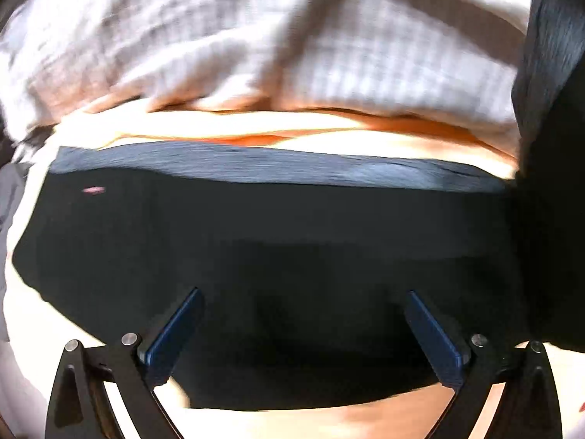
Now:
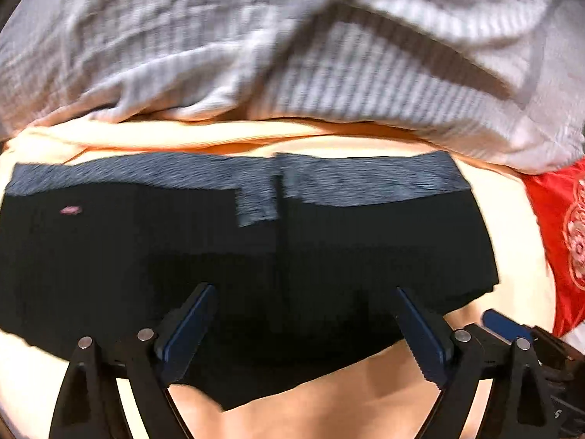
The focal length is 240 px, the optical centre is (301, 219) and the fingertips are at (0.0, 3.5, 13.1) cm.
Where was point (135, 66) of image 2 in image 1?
[160, 57]
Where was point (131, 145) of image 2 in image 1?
[160, 134]
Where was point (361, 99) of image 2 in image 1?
[392, 84]
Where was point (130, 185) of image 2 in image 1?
[142, 172]
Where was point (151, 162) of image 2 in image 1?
[165, 150]
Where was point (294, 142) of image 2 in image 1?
[322, 135]
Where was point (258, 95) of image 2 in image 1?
[278, 82]
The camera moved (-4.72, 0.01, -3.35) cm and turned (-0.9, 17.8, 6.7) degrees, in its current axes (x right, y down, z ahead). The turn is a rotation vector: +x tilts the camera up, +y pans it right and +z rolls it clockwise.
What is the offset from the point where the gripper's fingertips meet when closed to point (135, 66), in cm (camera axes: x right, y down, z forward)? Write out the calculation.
Same point in image 1: (160, 57)
Lens distortion: too large to triangulate
Depth by eye ≈ 13.7 cm
Right of the camera ≈ -14.4 cm
Down from the camera ≈ -13.2 cm
From the fingertips = (right, down, depth) - fingertips = (-14.4, -13.2, 13.7) - (0.0, 3.5, 13.1) = (-14.4, -16.7, 0.6) cm
If I closed now, would that point be between the fingertips? no
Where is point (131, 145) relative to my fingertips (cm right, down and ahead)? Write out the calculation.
Same point in image 1: (160, 134)
Lens distortion: large, but it has little effect on this depth
Corrected for the turn = (160, 134) rotated by (0.9, -17.8, -6.7) degrees = (17, 131)
Parallax in x = 17 - 131 = -114 px
Pixels from centre = 17 - 301 = -284 px
Depth = (focal length × move right - pixels from centre × move ahead) / parallax = (240 × (-4.72) - (-284) × (-3.35)) / (-114) = (-1132.8 - 951.4) / (-114) = -2084.2 / (-114) = 18.3 cm
Right of the camera ≈ -16.6 cm
Down from the camera ≈ -7.1 cm
From the fingertips = (right, down, depth) - fingertips = (-16.6, -7.1, 18.3) - (0.0, 3.5, 13.1) = (-16.6, -10.6, 5.2) cm
If I closed now, would that point be between the fingertips? no
